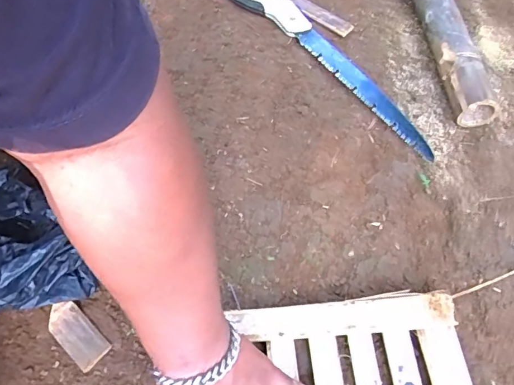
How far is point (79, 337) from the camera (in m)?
0.458
